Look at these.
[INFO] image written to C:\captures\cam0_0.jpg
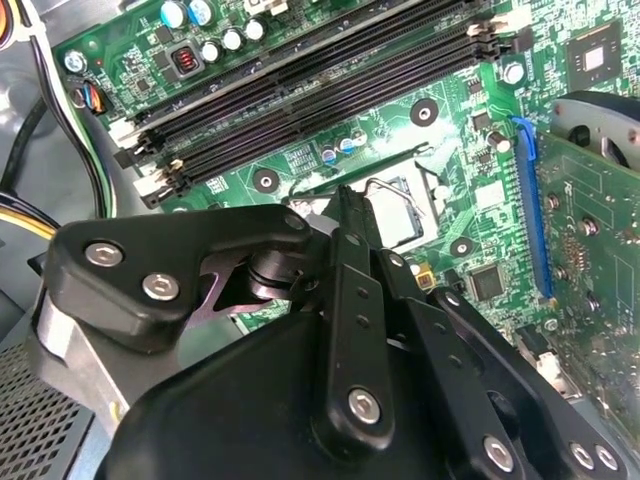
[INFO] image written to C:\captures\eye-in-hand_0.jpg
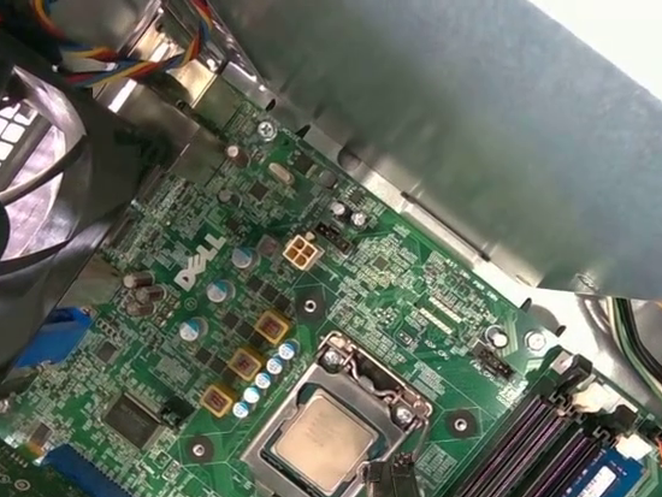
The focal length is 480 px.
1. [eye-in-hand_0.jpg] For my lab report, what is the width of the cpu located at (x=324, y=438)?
3.0 centimetres
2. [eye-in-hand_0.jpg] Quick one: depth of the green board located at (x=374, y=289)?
18.8 centimetres
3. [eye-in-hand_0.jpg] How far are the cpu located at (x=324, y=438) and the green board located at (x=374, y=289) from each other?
6.1 centimetres
